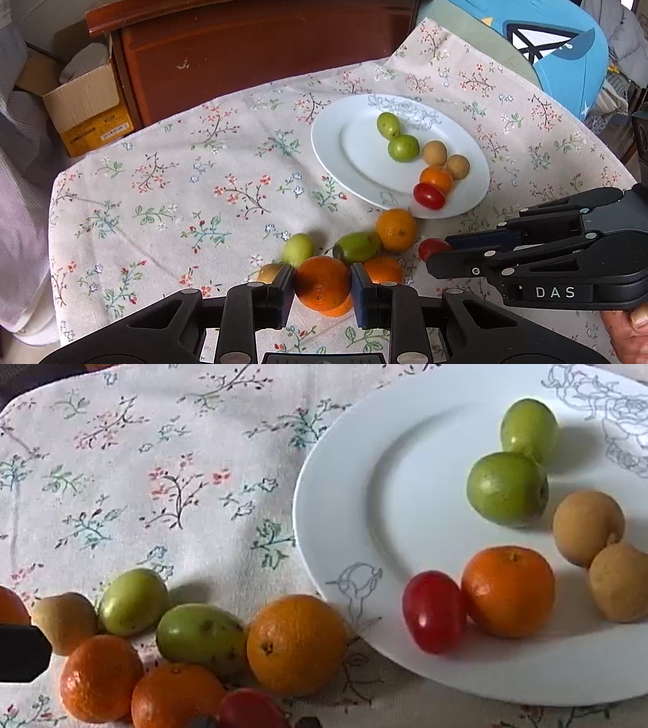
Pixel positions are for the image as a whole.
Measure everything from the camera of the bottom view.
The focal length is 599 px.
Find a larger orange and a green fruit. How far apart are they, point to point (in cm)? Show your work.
Larger orange: at (296, 644), depth ≈ 18.8 cm
Green fruit: at (199, 640), depth ≈ 20.7 cm
Difference in the image plane ≈ 3.2 cm
Depth difference = 20.7 − 18.8 = 1.9 cm
Total distance = √(difference in the image plane² + depth difference²) = √(3.2² + 1.9²) = 3.7 cm
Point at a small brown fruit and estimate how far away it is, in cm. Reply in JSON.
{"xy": [66, 616], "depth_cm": 23.8}
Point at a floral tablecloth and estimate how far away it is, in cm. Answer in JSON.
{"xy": [140, 451], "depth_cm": 34.7}
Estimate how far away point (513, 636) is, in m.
0.180
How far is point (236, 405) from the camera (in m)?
0.342
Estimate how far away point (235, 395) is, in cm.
35.5
